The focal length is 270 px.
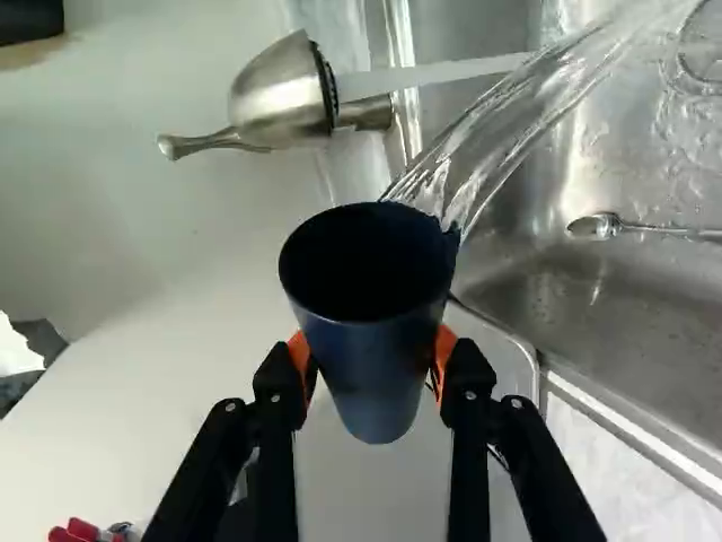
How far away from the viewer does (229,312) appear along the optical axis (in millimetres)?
462

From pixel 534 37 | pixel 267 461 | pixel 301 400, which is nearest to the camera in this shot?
pixel 267 461

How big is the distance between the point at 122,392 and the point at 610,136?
78.4 cm

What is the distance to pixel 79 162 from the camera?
0.324m

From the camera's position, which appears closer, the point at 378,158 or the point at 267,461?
the point at 267,461

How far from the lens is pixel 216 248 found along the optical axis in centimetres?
42.2

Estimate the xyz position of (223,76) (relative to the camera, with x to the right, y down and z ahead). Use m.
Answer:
(-0.198, -0.274, 0.359)

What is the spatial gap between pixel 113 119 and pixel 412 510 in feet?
2.062

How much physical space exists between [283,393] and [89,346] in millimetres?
460

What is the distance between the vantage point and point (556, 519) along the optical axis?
82 mm

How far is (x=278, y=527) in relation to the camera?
8.0 centimetres

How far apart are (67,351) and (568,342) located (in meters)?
0.652

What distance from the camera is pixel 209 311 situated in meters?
0.447

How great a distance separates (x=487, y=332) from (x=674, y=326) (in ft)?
0.584

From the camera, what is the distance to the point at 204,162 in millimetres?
380

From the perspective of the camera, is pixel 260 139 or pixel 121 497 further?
pixel 121 497

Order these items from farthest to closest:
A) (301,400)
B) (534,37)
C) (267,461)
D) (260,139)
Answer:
(534,37), (260,139), (301,400), (267,461)

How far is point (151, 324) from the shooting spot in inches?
16.38

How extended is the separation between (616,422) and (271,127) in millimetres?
364

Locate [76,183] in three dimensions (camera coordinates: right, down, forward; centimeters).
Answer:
(-37.0, -12.2, 32.9)

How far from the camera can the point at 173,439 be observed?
1.599 ft

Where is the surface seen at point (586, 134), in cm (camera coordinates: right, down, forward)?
(27.6, -18.9, 34.5)

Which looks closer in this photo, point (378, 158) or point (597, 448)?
point (597, 448)
